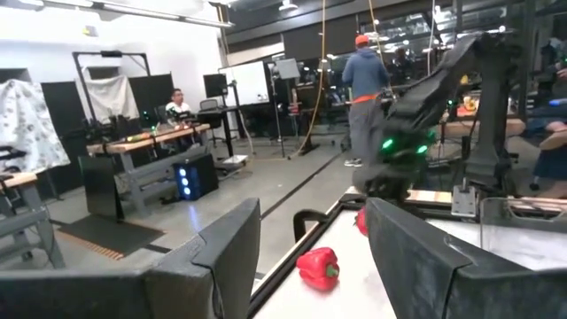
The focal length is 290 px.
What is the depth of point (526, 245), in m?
0.557
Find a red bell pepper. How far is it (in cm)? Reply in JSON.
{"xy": [317, 266], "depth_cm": 51.9}
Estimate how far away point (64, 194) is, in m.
4.228
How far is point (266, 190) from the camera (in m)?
3.389
